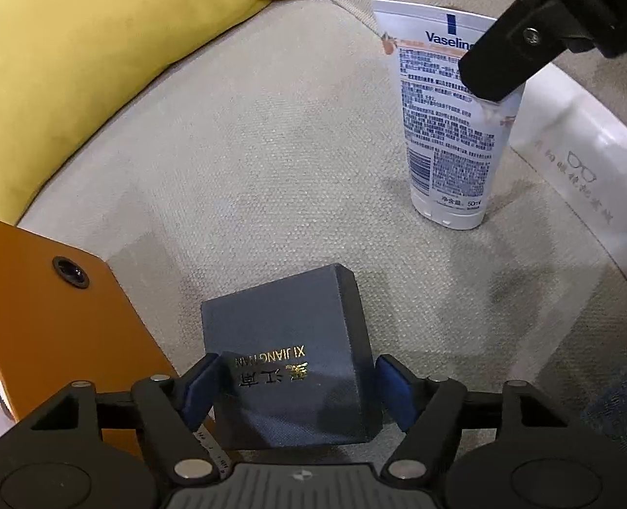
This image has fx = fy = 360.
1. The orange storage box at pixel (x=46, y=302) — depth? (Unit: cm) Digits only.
13.6
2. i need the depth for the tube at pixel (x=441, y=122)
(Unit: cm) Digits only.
11.6
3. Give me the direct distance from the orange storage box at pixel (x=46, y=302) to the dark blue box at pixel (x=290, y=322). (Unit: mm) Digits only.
115
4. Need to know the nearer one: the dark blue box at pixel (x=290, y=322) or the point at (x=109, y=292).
dark blue box at pixel (x=290, y=322)
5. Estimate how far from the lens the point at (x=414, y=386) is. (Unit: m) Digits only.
0.105
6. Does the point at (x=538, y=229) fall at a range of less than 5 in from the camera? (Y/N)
N
